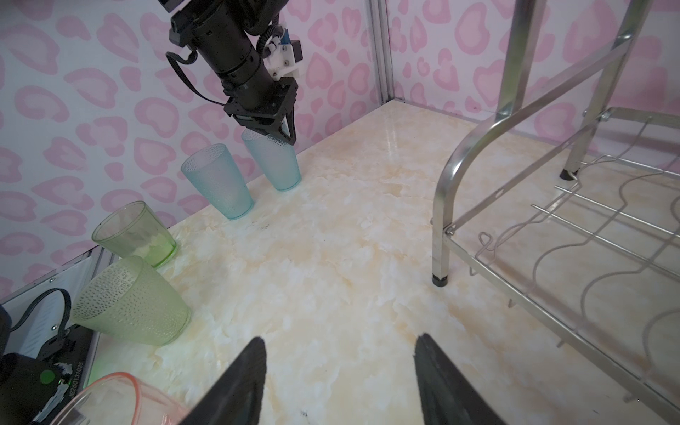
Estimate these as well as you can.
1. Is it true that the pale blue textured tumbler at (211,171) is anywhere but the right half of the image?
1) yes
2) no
1)
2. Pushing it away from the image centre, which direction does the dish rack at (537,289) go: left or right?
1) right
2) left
1)
